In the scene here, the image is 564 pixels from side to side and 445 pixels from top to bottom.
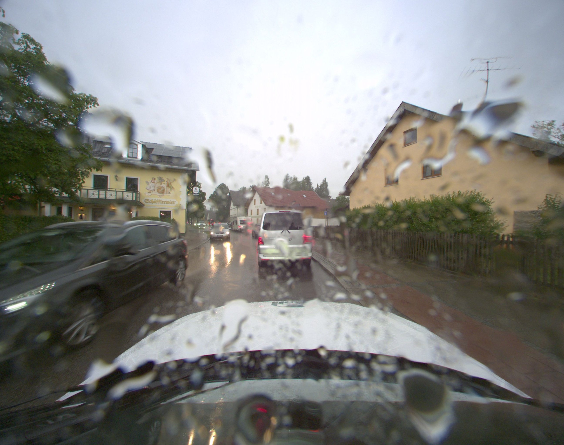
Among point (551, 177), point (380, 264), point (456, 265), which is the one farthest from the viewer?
point (551, 177)

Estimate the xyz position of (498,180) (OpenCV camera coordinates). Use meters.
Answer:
(9.18, -1.73, 9.10)

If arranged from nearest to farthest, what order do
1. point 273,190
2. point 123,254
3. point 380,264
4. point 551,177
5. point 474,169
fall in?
point 123,254 < point 380,264 < point 551,177 < point 474,169 < point 273,190

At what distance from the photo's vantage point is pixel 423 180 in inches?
476

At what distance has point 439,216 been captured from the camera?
5978mm

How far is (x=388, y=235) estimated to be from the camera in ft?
27.8

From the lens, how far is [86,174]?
10678mm

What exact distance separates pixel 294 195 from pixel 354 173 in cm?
3150

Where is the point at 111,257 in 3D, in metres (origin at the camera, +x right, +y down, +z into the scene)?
(-2.75, 0.56, 3.32)

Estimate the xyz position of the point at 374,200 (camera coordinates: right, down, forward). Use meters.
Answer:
(6.44, -1.52, 15.34)

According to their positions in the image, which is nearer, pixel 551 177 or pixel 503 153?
pixel 551 177

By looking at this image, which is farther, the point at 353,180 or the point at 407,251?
the point at 353,180

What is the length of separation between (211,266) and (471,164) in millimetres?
12406

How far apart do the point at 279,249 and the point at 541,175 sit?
10286 mm

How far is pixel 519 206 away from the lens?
8513 millimetres

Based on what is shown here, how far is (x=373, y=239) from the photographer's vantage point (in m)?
9.72

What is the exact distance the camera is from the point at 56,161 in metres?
7.91

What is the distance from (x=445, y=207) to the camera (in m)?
6.01

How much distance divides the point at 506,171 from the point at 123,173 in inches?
1043

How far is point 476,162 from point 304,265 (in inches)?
383

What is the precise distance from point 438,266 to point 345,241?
6586mm

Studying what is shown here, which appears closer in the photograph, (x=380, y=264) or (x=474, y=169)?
(x=380, y=264)

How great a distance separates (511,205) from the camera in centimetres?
874
